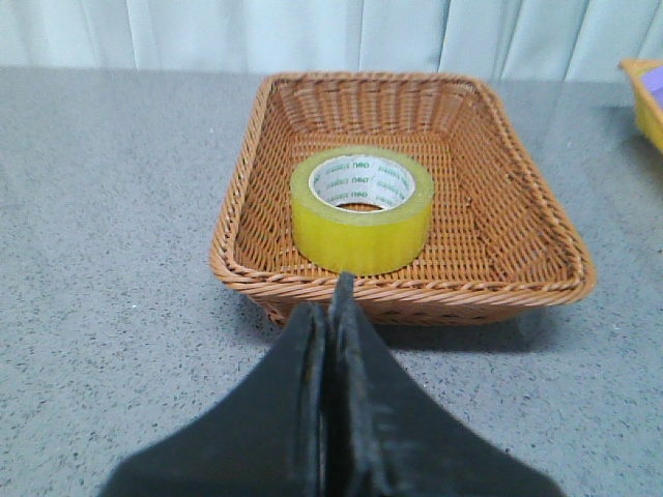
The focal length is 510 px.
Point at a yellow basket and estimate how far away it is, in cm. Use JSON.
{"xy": [647, 109], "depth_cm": 54.2}
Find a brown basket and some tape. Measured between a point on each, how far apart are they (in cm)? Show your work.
Brown basket: pixel (502, 254), depth ~ 39.5 cm
Tape: pixel (374, 242), depth ~ 35.9 cm
Offset across the image ~ 10.3 cm
Depth offset = 39.5 - 35.9 = 3.6 cm
Total distance = sqrt(offset across the image**2 + depth offset**2) = sqrt(10.3**2 + 3.6**2) = 10.9 cm
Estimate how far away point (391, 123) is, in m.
0.57
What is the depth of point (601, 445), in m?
0.29
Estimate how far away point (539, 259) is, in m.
0.36
